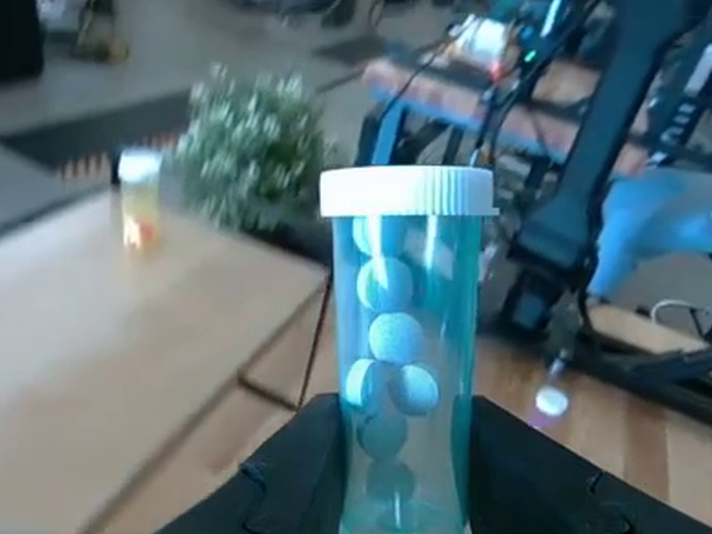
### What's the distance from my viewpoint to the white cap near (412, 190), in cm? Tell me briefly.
Estimated at 8.5 cm.

